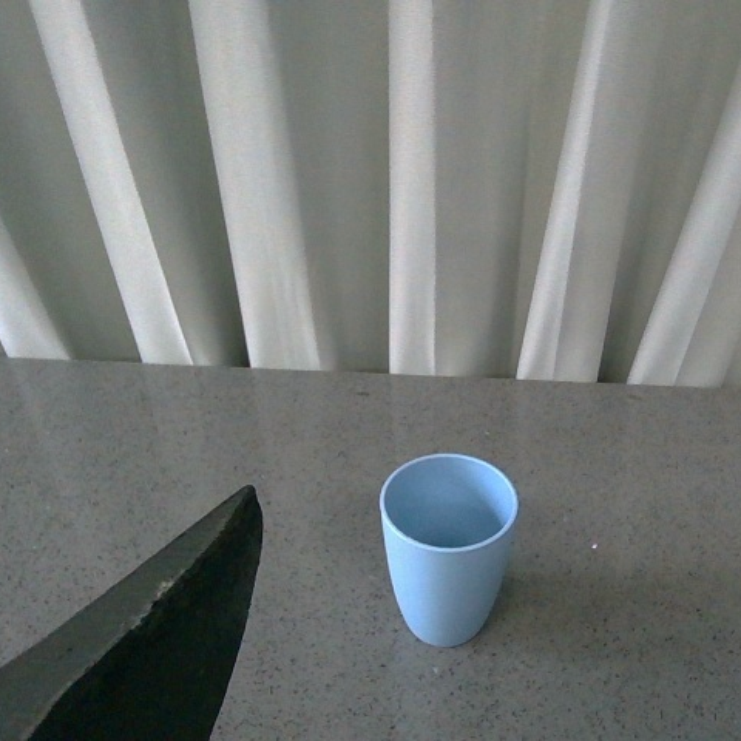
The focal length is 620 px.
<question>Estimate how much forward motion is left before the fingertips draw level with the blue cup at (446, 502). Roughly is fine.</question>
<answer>About 23 cm.</answer>
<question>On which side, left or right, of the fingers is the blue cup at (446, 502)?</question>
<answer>Left.</answer>
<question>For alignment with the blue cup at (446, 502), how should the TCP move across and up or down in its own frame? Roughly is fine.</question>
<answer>Left 1 cm / down 20 cm.</answer>
